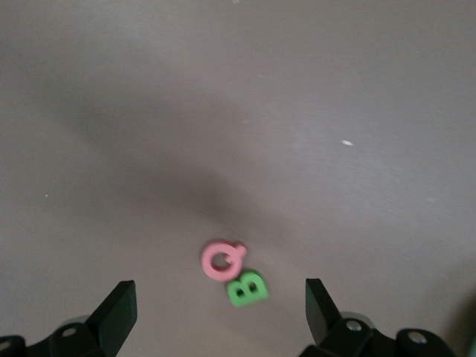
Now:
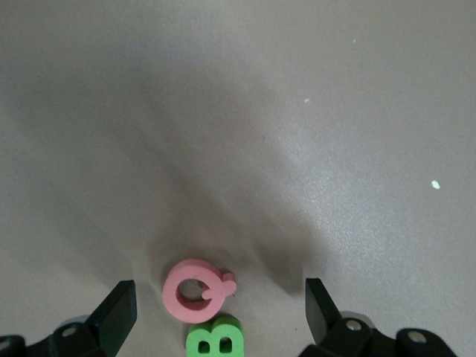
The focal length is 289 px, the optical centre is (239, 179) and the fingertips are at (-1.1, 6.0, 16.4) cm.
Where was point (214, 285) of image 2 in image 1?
[233, 253]
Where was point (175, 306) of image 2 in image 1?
[212, 272]
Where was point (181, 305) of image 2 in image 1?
[215, 271]
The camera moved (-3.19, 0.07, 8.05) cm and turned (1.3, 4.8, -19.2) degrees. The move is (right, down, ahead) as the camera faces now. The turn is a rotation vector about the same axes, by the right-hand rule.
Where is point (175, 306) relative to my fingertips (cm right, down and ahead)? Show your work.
Same point in image 1: (212, 272)
Lens distortion: small
Without the rotation = (212, 272) rotated by (-1.3, -4.8, 19.2) degrees = (156, 262)
Shift in y = 262 - 306 = -44 px
Pixels from centre = 262 - 179 = 83 px
Depth = (focal length · move down - pixels from centre · move ahead) / shift = (289 · 0.07 - 83 · 8.05) / (-44) = (20.23 - 668.15) / (-44) = -647.92 / (-44) = 14.7 cm
Right of the camera = (x - centre x) · depth / focal length = (175 - 239) · 14.7 / 289 = -3.3 cm
Down from the camera = (y - centre y) · depth / focal length = (306 - 179) · 14.7 / 289 = 6.5 cm
From the fingertips = (right, down, depth) - fingertips = (-3.3, 6.5, 14.7) - (-1.1, 6.0, 16.4) = (-2.2, 0.5, -1.7) cm
Would the fingertips close on that exact spot? maybe
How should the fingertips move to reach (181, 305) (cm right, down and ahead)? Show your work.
Same point in image 1: (215, 271)
Lens distortion: small
Without the rotation = (215, 271) rotated by (-1.3, -4.8, 19.2) degrees = (160, 262)
Shift in y = 262 - 305 = -43 px
Pixels from centre = 262 - 179 = 83 px
Depth = (focal length · move down - pixels from centre · move ahead) / shift = (289 · 0.07 - 83 · 8.05) / (-43) = (20.23 - 668.15) / (-43) = -647.92 / (-43) = 15.1 cm
Right of the camera = (x - centre x) · depth / focal length = (181 - 239) · 15.1 / 289 = -3.0 cm
Down from the camera = (y - centre y) · depth / focal length = (305 - 179) · 15.1 / 289 = 6.6 cm
From the fingertips = (right, down, depth) - fingertips = (-3.0, 6.6, 15.1) - (-1.1, 6.0, 16.4) = (-1.9, 0.6, -1.3) cm
Would the fingertips close on that exact spot? maybe
